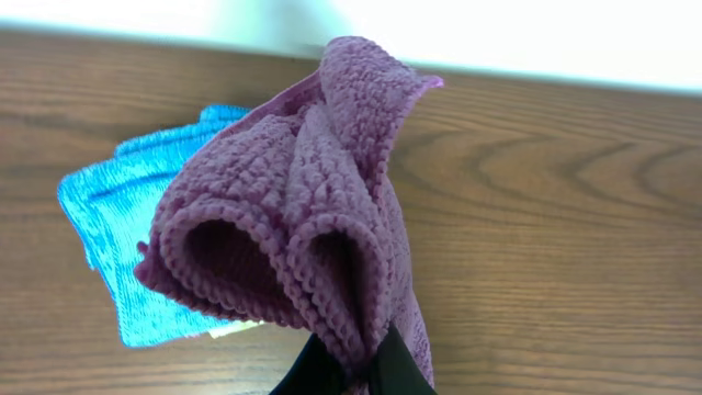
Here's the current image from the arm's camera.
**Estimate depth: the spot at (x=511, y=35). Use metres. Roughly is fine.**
0.36 m.

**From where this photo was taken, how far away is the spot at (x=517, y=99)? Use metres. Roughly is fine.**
0.39 m.

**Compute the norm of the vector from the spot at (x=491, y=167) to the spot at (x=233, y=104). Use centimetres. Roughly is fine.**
26 cm.

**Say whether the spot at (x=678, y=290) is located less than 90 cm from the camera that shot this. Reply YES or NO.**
YES.

